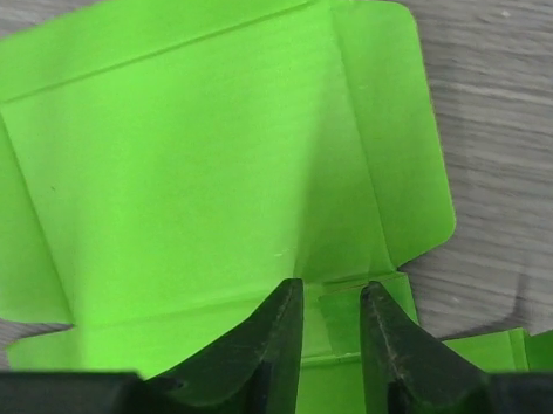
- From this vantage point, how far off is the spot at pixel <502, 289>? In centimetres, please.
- 13 cm.
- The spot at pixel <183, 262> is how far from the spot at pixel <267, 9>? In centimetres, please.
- 8 cm.
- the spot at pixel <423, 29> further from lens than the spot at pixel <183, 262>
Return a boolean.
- False
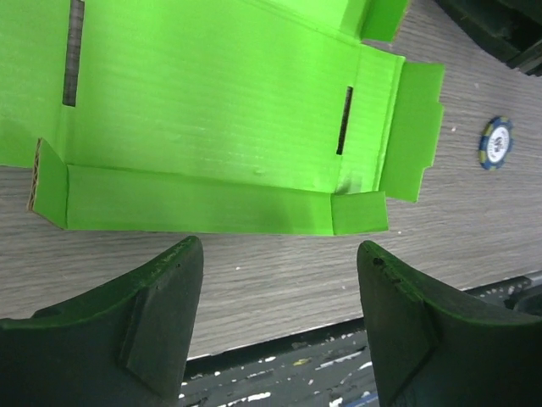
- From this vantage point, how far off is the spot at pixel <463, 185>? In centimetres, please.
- 26 cm.
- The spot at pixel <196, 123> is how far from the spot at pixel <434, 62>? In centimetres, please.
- 15 cm.
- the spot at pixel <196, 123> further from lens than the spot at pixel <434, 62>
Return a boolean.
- False
